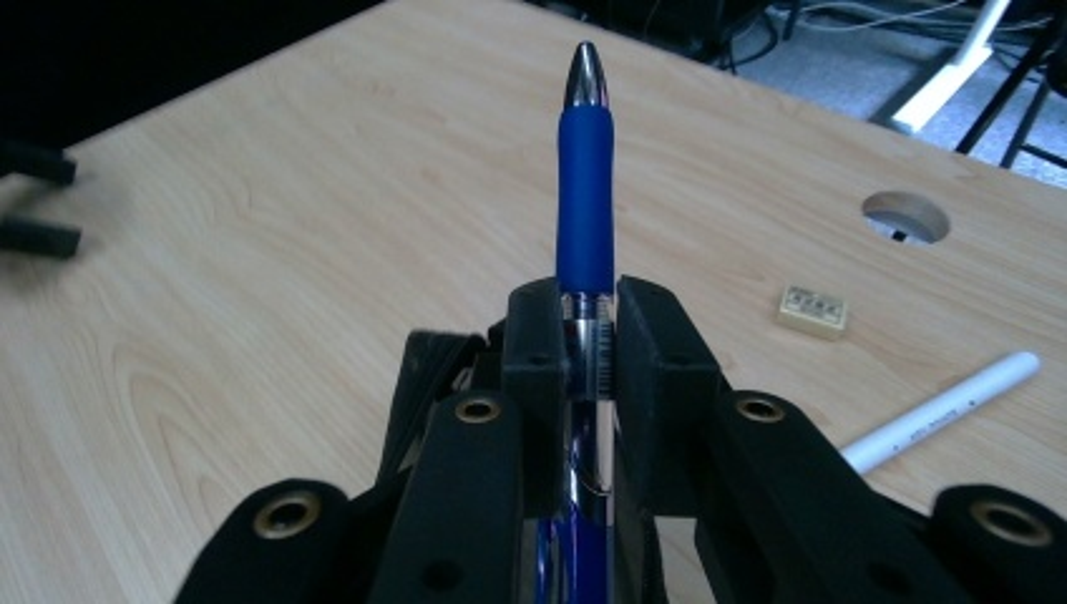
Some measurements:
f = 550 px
**The blue pen at column 582, row 245 is fixed. To meet it, should the white marker at column 1002, row 376 go farther from the camera or closer to the camera? Reply with one of those two words.**
Closer

**Answer right or left: where is the small eraser at column 814, row 310 relative to the blue pen at column 582, row 245 in the photo?**
Right

**Down or up in the picture: which way must the blue pen at column 582, row 245 go to end up at the white marker at column 1002, row 376?**
Down

**Is the small eraser at column 814, row 310 wider than 5 cm across? (yes/no)**
No

